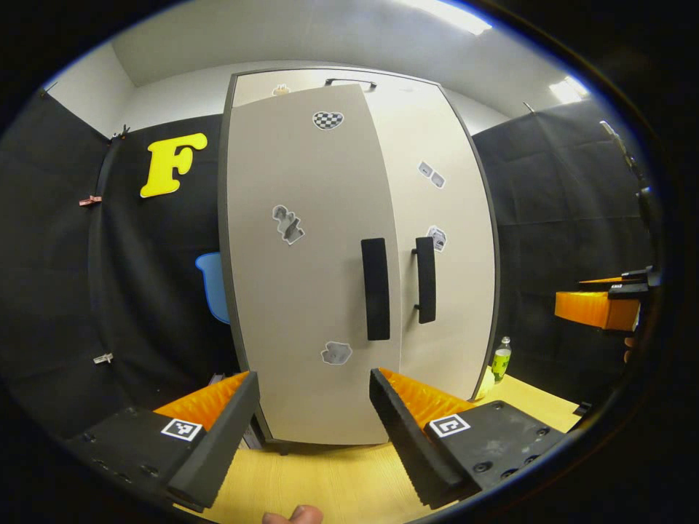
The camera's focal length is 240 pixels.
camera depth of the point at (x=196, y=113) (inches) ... 27.6
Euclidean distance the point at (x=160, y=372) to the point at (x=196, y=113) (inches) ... 53.0
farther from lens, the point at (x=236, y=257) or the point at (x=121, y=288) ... point at (x=121, y=288)
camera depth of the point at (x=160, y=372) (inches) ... 23.7
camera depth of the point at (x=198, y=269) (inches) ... 28.6
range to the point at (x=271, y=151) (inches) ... 12.2
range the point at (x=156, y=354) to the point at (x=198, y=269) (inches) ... 17.8
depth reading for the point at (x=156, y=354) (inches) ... 23.9
